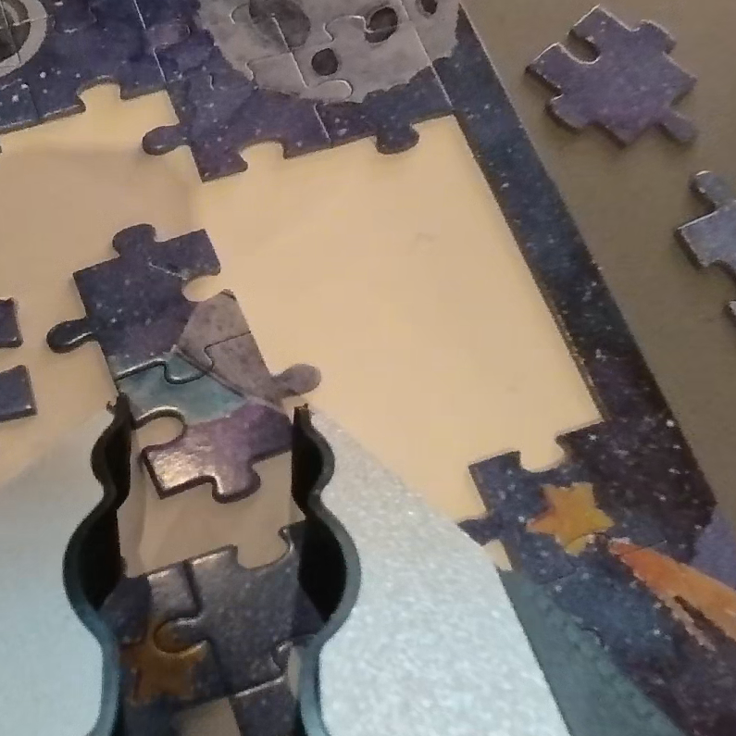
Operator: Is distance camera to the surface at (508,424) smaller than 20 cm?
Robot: Yep.
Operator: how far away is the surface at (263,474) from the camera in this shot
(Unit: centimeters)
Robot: 15.1 cm.
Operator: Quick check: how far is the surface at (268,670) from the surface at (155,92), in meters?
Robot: 0.136 m.
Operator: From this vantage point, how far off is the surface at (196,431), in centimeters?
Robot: 15.2 cm.
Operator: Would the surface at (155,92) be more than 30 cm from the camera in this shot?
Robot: Nope.
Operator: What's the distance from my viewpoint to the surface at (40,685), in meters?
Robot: 0.067 m.
